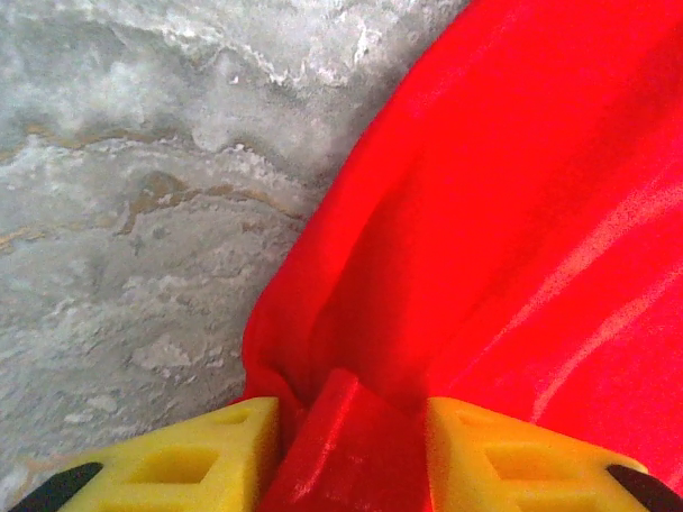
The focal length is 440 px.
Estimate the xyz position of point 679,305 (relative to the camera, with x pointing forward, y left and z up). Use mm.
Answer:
(121, -94, -14)

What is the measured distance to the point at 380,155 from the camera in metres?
0.087

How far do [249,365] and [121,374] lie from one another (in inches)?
1.03

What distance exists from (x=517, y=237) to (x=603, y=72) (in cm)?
4.0

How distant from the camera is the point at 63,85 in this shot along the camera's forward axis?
0.075 meters

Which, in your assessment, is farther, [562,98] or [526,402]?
[526,402]

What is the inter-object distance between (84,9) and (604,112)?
103mm

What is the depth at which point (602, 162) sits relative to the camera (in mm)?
96

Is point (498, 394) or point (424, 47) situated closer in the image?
point (424, 47)

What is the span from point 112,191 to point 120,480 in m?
0.049

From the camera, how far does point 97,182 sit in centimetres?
8.0

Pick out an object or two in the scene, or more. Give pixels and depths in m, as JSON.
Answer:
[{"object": "red t-shirt", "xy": [522, 211], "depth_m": 0.098}]

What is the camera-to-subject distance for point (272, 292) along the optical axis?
92 millimetres

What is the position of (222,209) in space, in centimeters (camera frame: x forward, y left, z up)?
(8.7, 2.3, 0.9)

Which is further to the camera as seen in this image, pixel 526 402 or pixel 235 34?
pixel 526 402

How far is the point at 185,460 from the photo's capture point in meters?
0.072

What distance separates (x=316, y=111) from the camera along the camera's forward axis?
8.7cm

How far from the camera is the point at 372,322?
0.313ft
